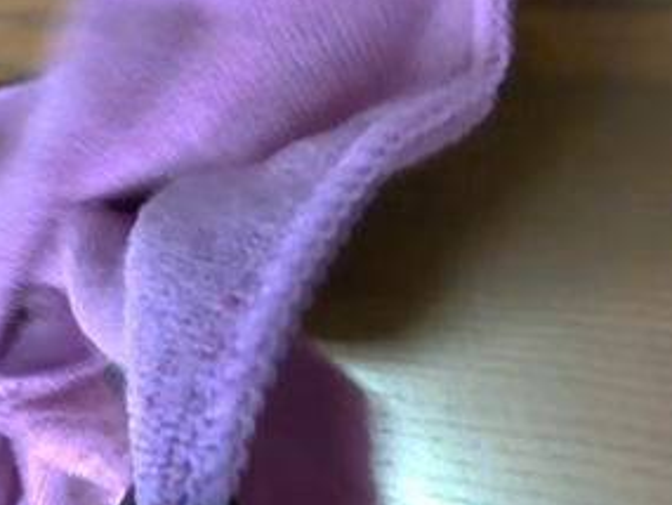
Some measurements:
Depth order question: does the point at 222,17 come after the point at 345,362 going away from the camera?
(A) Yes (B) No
(B)
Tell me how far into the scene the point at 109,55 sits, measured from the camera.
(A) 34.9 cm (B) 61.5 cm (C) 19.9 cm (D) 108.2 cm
(C)
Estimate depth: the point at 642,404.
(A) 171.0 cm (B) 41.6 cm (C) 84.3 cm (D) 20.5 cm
(D)
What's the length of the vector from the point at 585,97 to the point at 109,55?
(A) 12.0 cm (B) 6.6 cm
(A)
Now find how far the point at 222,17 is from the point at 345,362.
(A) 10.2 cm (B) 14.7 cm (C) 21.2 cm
(A)
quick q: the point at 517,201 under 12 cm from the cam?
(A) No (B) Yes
(A)
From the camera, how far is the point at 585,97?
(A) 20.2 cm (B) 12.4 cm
(A)
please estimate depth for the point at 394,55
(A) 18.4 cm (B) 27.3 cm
(A)
